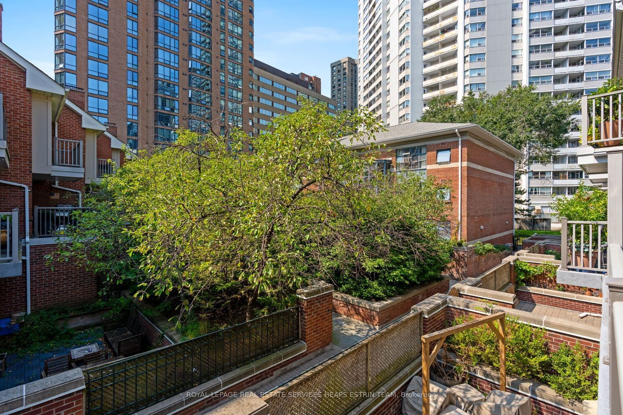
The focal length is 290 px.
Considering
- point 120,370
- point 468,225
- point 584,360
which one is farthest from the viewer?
point 468,225

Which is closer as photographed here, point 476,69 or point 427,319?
point 427,319

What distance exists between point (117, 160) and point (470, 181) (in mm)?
21179

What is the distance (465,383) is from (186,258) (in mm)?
6180

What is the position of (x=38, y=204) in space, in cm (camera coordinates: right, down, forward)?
(-1136, -13, 1223)

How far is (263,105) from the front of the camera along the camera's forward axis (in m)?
65.3

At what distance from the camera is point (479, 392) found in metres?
5.70

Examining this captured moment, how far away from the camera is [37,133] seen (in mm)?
10125

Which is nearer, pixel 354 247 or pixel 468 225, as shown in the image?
pixel 354 247

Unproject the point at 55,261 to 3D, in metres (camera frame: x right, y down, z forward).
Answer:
(-7.65, 1.61, 8.80)

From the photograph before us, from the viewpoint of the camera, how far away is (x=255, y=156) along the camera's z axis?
546 centimetres

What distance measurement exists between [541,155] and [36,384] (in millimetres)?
34983

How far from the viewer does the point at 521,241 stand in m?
21.6

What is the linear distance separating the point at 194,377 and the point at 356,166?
457cm

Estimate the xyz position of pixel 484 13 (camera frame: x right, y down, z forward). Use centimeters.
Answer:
(2640, -2963, 4475)

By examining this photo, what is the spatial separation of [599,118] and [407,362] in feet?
24.0

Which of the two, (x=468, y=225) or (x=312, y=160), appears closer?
(x=312, y=160)

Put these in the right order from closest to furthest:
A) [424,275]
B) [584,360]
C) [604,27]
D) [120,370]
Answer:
[120,370] < [584,360] < [424,275] < [604,27]

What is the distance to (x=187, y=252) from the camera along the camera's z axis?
505cm

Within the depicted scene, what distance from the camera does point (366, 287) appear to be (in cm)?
929

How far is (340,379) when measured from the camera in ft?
15.3

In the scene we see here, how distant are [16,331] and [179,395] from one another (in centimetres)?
645

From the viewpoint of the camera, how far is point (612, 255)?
4895 millimetres
